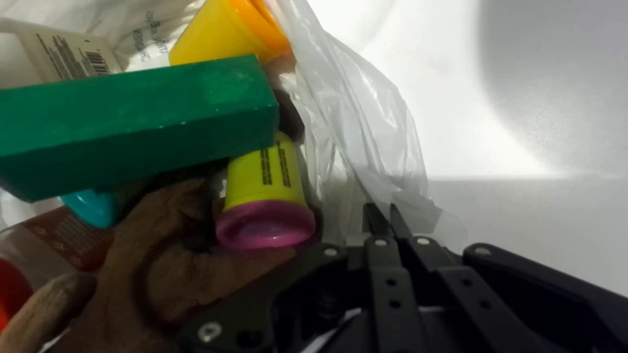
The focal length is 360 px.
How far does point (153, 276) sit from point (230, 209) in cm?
4.4

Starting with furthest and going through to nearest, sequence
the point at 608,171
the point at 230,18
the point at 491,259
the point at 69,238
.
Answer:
the point at 608,171, the point at 69,238, the point at 230,18, the point at 491,259

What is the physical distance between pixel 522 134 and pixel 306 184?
12.8cm

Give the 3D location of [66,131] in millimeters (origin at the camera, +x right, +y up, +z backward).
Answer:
(-94, 18, -136)

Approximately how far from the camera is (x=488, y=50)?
0.652 ft

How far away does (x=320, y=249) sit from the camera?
120mm

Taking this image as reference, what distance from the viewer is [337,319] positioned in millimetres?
122

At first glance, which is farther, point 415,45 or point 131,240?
point 415,45

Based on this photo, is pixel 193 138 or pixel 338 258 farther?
pixel 193 138

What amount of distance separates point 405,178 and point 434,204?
3.3cm

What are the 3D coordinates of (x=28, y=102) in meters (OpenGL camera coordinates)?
(-0.110, 0.030, -0.138)

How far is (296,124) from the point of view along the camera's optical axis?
20.7cm

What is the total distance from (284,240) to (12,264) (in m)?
0.12

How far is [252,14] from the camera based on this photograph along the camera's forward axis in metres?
0.16

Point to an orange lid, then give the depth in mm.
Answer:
(268, 27), 167 mm

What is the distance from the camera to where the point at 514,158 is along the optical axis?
0.21 metres

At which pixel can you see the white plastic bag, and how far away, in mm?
(363, 112), 194 mm

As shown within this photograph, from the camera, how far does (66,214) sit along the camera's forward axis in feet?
0.65

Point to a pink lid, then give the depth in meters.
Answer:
[266, 225], 0.183 meters

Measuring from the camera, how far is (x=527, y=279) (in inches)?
4.15
